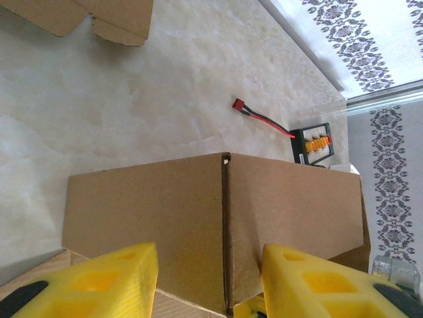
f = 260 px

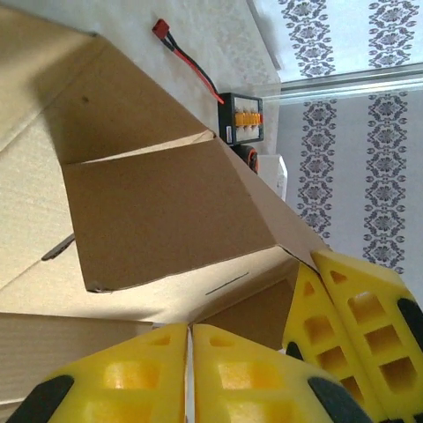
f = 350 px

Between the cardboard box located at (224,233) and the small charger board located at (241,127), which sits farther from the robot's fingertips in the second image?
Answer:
small charger board
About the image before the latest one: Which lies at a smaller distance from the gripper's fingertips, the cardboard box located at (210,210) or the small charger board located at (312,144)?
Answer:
cardboard box
